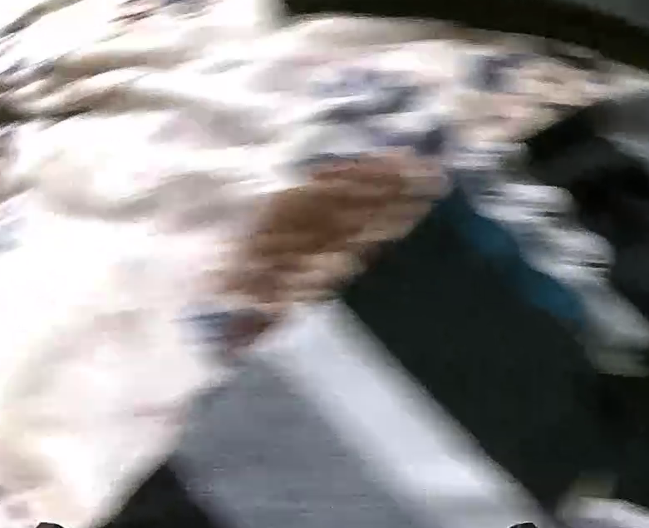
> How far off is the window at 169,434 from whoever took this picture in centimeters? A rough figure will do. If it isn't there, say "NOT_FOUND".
NOT_FOUND
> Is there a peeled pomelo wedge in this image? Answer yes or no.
no
